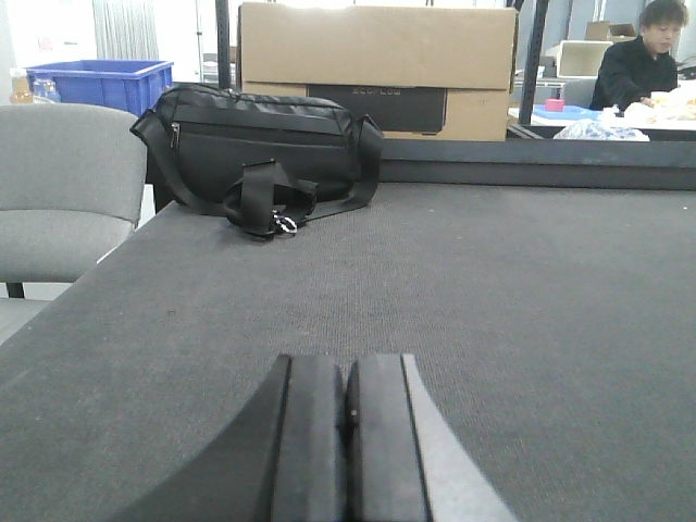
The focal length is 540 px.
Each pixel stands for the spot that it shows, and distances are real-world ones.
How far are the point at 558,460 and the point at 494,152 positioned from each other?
662 mm

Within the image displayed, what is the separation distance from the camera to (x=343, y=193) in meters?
0.81

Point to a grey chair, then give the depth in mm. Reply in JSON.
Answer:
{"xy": [59, 185], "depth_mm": 1151}

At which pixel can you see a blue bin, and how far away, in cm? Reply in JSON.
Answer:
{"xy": [101, 83], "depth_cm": 137.6}

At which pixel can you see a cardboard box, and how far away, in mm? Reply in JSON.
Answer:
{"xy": [375, 66], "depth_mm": 881}

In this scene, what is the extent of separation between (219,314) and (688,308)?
427mm

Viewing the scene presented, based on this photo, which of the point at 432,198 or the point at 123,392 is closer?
the point at 123,392

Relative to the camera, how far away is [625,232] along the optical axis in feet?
2.30

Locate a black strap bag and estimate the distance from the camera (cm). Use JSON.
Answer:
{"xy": [261, 148], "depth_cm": 76.3}

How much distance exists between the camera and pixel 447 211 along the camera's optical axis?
77.6 centimetres

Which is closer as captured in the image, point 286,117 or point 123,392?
point 123,392

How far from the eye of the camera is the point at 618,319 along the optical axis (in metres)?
0.47

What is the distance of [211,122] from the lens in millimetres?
754

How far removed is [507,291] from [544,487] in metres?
0.25

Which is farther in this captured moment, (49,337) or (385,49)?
(385,49)

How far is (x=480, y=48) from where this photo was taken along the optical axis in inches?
34.34

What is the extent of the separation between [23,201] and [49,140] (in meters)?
0.14

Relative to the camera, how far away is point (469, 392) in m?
0.37

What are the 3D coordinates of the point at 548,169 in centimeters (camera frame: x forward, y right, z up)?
(90.8, 35.9, 11.4)

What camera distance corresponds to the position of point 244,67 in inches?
35.03

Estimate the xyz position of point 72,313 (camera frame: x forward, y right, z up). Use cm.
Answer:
(47.9, -23.2, -6.8)
